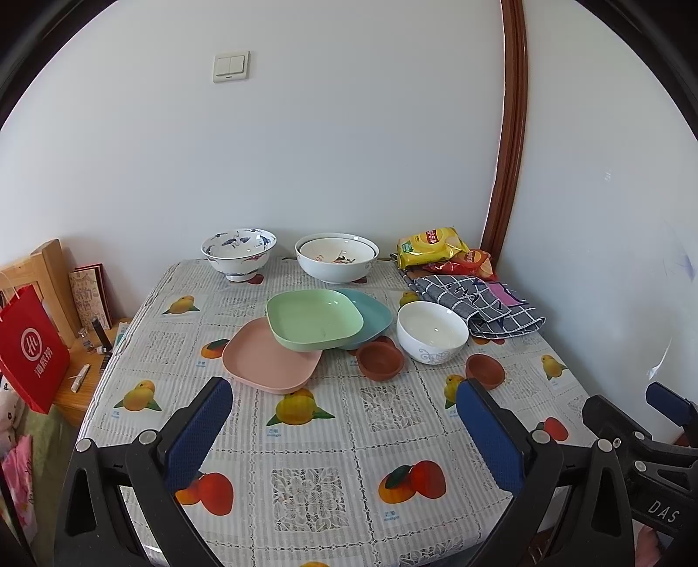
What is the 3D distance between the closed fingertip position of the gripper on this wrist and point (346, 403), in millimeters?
244

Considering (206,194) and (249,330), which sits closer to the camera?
(249,330)

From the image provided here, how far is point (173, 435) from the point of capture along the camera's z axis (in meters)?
0.06

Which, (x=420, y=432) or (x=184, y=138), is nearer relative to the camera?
(x=420, y=432)

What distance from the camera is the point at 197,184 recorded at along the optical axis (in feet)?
1.89

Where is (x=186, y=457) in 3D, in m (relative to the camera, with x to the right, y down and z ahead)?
(-0.051, 0.050, 0.065)

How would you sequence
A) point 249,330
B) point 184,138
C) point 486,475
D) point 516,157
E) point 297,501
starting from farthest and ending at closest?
point 516,157 → point 184,138 → point 249,330 → point 486,475 → point 297,501

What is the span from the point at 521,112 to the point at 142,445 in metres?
0.99

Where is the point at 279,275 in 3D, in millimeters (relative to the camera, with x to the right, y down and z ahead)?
(-155, -66, 626)

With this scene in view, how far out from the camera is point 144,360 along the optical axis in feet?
1.17

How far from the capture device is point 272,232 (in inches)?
27.11

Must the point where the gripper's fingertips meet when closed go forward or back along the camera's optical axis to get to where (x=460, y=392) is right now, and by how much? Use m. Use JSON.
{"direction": "back", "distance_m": 0.024}

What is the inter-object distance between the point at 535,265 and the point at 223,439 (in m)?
0.84

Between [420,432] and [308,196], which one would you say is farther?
[308,196]

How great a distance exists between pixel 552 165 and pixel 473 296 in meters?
0.47

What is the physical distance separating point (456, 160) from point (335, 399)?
2.363 ft

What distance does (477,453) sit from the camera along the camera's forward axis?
285 millimetres

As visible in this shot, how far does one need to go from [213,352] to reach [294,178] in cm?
46.7

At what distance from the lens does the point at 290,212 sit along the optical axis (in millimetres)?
671

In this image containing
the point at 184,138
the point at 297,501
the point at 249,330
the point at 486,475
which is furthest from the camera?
the point at 184,138

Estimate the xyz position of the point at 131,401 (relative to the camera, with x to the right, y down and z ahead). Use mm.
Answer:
(-318, 147, 286)

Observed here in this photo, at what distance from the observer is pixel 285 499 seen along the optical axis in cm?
22.9

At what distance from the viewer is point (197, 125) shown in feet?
1.61

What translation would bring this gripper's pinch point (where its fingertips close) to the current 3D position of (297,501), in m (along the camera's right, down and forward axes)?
(-0.051, 0.178, 0.099)

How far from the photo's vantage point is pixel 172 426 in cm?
6.8

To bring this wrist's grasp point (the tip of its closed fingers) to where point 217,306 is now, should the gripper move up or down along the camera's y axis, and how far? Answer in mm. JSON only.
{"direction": "up", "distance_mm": 29}

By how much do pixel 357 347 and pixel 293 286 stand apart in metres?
0.24
